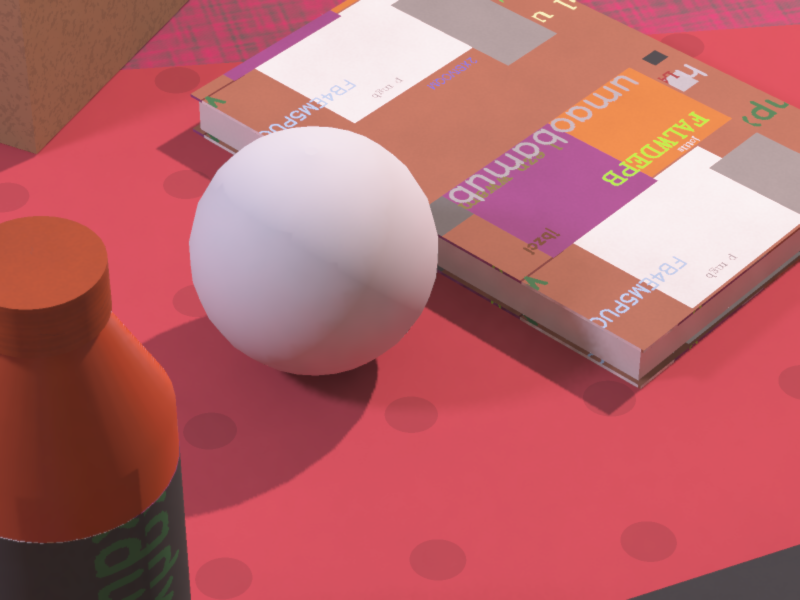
### Is the gap between the camera and the ball seen at (313, 250) smaller than 100 cm?
Options: Yes | No
Yes

### The ball seen at (313, 250) to the point at (139, 361), how far?
Options: 11.9 cm | 20.6 cm
11.9 cm

### In this picture, how far from the camera is the point at (103, 262)?
Options: 108.7 cm | 158.8 cm | 74.4 cm | 50.9 cm
50.9 cm

### The point at (311, 118) — depth?
Options: 34.0 cm | 75.1 cm | 50.5 cm
75.1 cm

### closer one? the point at (329, 114) / the point at (197, 501)
Options: the point at (329, 114) | the point at (197, 501)
the point at (197, 501)

### How far is the point at (139, 361) from where the picture was taken?
Options: 52.8 cm | 25.3 cm
52.8 cm

### What's the camera depth reading for the point at (238, 63)?
Options: 79.7 cm | 49.1 cm
79.7 cm

